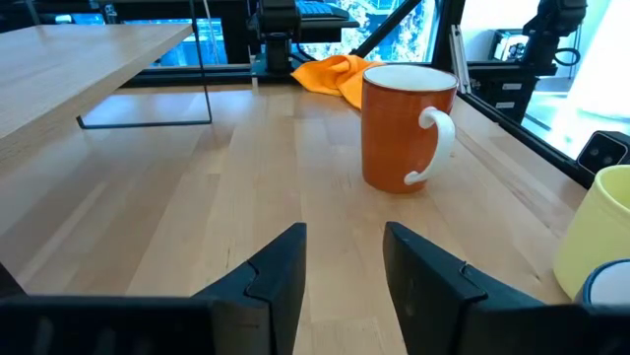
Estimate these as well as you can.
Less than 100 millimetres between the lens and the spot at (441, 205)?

No

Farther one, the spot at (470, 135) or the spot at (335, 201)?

The spot at (470, 135)

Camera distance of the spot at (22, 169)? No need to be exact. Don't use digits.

Three hundred ninety-seven millimetres

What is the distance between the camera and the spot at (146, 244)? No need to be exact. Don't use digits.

Two hundred ninety-one millimetres

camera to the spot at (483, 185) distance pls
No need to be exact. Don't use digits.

Three hundred sixty-seven millimetres

